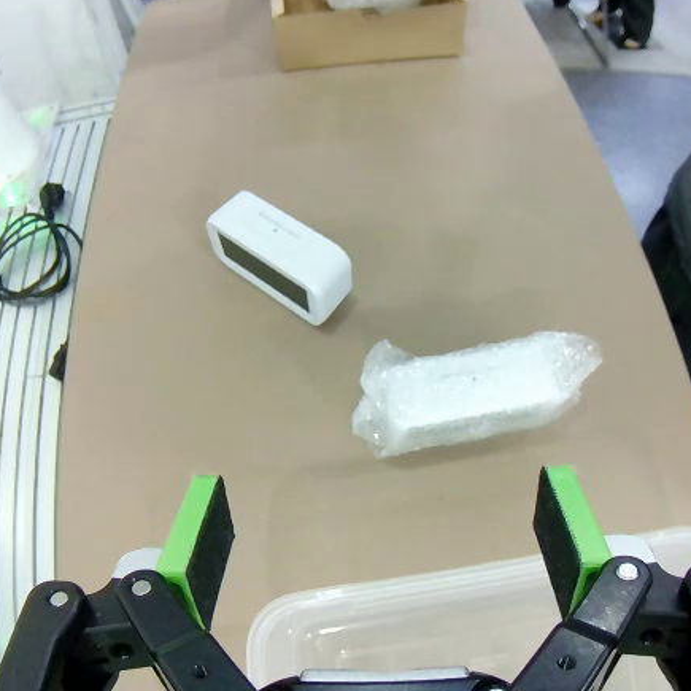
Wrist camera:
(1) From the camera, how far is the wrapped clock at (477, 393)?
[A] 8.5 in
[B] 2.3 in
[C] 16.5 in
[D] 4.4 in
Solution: [C]
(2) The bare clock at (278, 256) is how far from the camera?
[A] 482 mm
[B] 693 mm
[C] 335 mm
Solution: [A]
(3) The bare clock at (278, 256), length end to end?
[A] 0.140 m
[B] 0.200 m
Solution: [A]
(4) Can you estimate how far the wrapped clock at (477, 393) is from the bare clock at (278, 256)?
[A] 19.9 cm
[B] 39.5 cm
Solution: [A]
